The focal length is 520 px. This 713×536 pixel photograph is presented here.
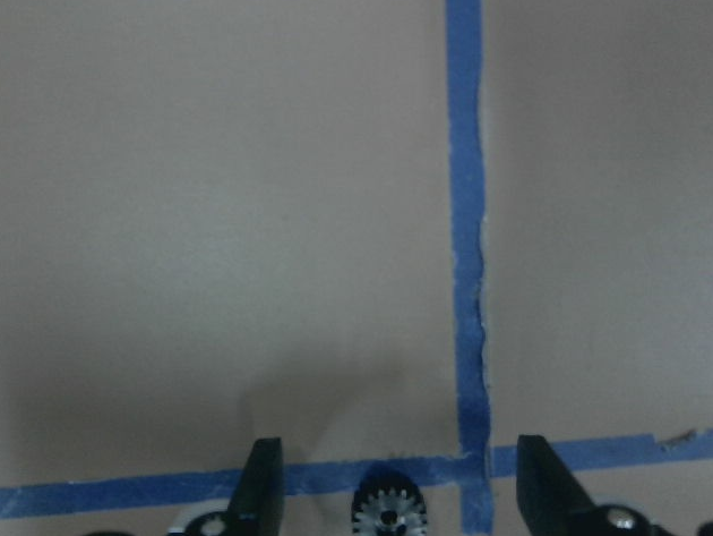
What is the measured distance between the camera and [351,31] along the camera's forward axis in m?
0.143

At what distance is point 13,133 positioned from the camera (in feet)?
0.473

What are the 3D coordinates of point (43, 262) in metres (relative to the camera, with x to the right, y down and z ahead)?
(-0.089, -0.002, 0.149)

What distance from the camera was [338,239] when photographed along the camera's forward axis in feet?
0.492

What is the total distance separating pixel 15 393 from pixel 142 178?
0.074 m

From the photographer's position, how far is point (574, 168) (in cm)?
14.9

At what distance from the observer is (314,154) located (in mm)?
147

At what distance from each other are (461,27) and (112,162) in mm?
103

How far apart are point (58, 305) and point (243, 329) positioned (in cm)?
5.3

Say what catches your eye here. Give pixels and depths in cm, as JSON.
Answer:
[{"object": "bearing gear", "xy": [387, 517], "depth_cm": 15.4}, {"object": "tape cross", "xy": [474, 459], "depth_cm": 15.9}]

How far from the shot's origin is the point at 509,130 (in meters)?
0.147

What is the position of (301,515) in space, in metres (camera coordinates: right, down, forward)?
(-0.017, 0.075, 0.160)

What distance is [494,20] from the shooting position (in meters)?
0.144

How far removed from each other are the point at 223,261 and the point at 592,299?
0.108 metres

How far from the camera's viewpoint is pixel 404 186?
0.487 feet
